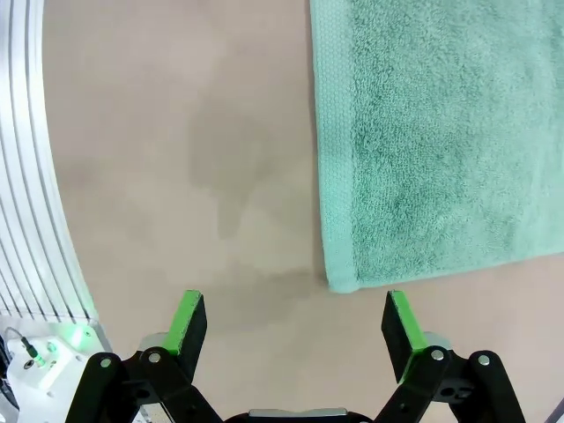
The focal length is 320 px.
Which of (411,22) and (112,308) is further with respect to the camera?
(112,308)

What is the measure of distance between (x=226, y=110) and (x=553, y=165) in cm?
21.8

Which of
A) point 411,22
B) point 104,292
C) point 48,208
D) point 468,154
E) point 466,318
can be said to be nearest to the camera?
point 411,22

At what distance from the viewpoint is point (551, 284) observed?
0.669ft

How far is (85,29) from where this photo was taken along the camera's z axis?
12.6cm

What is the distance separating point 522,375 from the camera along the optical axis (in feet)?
0.83

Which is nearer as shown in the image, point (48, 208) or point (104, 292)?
point (104, 292)

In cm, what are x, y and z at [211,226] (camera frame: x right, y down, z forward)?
(-3.9, 0.4, 17.1)

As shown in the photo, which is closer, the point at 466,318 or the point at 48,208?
the point at 466,318

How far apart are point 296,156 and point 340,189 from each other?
2.9cm

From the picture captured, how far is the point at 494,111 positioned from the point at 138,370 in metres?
0.21

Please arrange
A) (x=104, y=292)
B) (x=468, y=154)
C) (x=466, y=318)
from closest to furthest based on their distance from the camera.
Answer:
(x=468, y=154) < (x=104, y=292) < (x=466, y=318)

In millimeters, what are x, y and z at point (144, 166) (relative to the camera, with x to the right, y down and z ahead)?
(-73, -28, 157)

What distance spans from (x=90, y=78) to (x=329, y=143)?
13.3 cm

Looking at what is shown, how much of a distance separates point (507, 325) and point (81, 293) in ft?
1.54

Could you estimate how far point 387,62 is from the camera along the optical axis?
14.1cm

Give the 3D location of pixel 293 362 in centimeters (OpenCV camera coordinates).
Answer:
(0.7, 10.2, 21.2)

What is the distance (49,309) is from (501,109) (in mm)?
543

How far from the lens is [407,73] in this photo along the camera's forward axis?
0.14m

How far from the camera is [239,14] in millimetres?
131

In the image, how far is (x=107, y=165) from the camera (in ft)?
0.51

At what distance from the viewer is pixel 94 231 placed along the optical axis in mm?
169

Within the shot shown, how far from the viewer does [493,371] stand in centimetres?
7.9
